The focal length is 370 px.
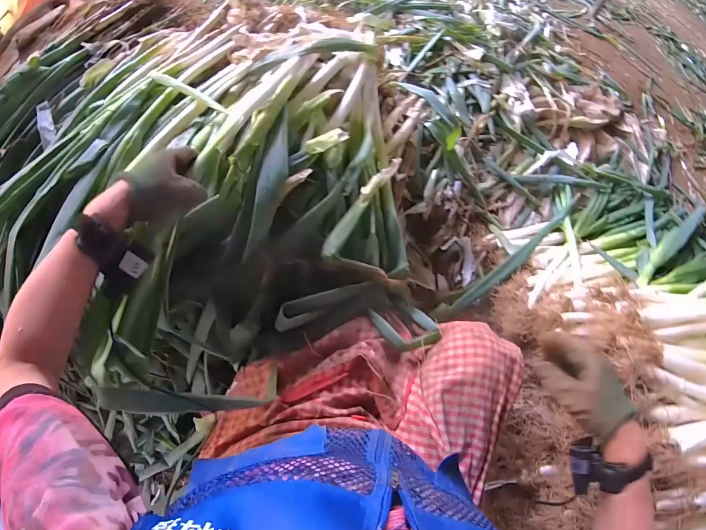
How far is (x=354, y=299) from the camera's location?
0.58 m

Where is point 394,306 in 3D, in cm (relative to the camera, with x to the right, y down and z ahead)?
(7.8, 7.8, 69.0)

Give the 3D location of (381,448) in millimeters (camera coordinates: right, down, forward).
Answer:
(31, 204, 374)

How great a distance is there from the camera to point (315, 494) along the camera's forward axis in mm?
221

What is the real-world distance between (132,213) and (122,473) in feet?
0.82

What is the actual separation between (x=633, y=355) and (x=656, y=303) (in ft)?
0.49

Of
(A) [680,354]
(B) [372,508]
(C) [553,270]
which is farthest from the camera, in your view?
(C) [553,270]

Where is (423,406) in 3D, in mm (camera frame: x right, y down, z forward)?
(100, 203, 495)

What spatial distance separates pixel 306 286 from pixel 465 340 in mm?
262

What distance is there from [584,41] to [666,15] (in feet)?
7.08

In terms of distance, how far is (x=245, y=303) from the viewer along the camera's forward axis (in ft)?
1.63

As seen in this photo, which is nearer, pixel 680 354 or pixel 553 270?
pixel 680 354

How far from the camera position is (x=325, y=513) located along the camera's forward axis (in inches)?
7.84

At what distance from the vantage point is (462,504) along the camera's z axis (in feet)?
0.89

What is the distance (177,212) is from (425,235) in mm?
736

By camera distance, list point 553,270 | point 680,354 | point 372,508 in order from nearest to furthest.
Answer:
point 372,508, point 680,354, point 553,270

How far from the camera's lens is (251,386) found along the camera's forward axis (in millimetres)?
542

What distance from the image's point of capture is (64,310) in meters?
0.27

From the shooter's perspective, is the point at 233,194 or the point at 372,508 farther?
the point at 233,194

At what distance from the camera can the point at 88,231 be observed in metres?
0.28

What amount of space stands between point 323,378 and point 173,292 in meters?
0.25

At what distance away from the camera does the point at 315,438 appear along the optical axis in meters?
0.34
